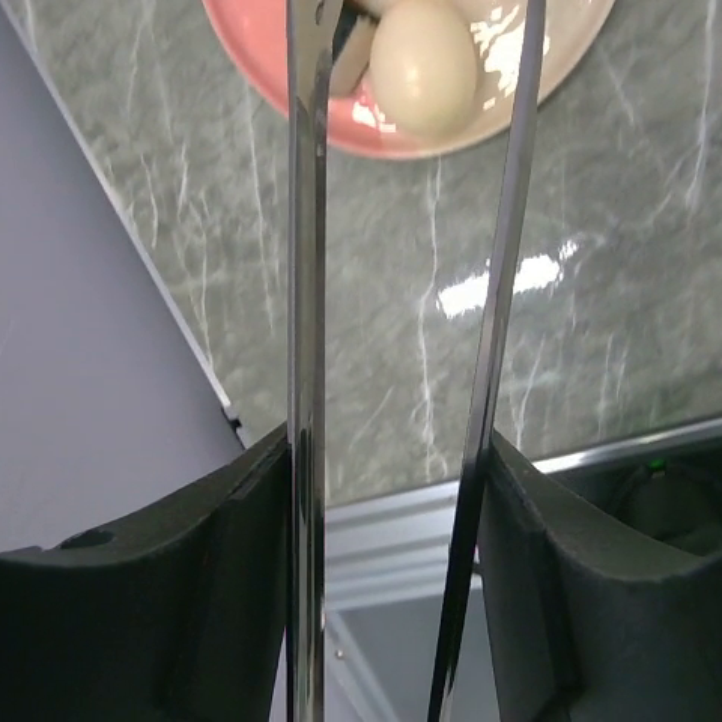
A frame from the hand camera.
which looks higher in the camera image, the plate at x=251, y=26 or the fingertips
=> the plate at x=251, y=26
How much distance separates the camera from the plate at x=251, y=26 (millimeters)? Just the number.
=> 296
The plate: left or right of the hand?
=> left
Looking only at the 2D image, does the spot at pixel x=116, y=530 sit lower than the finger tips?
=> yes
